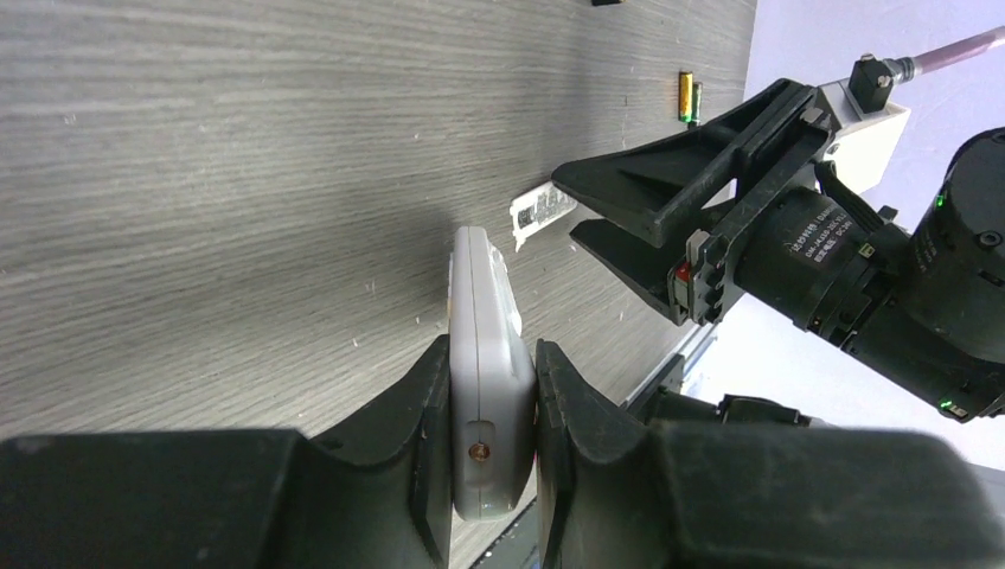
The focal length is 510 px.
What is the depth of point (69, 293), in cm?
12.3
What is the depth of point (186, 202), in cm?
14.1
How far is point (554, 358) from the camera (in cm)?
12.3
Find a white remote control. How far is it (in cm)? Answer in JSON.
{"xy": [493, 390], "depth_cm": 11.1}
